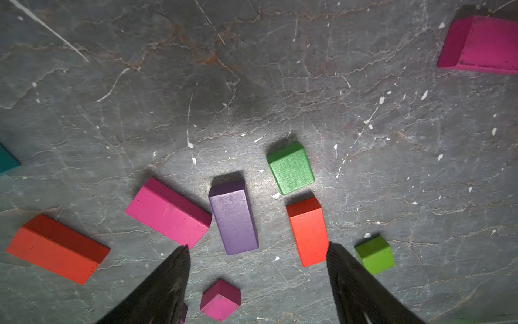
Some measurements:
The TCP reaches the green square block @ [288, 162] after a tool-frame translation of 2 cm right, 2 cm up and 6 cm forward.
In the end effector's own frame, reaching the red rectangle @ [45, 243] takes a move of 16 cm left, 3 cm down and 3 cm forward.
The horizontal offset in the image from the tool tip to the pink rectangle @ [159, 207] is 8 cm left.
